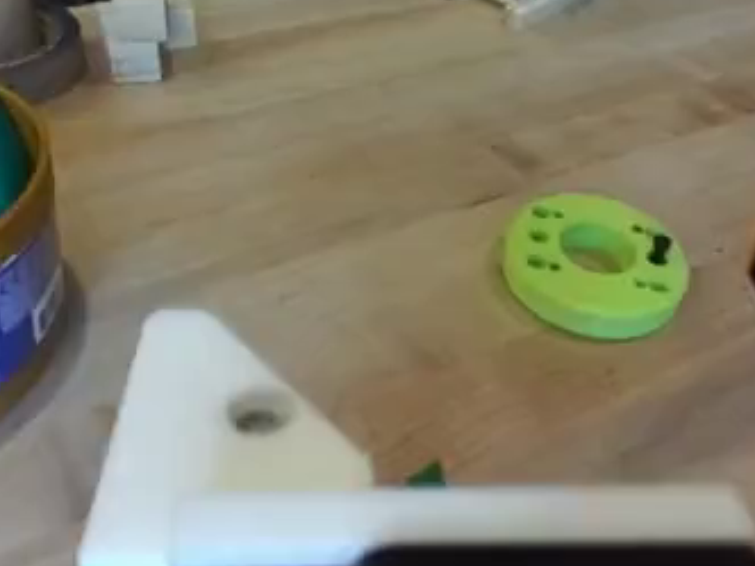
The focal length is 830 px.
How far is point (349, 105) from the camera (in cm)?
53.7
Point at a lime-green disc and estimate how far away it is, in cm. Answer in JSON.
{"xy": [596, 271], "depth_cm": 42.3}
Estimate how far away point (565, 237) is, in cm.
42.4
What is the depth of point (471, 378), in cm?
36.7
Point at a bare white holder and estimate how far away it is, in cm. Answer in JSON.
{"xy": [535, 1], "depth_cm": 64.2}
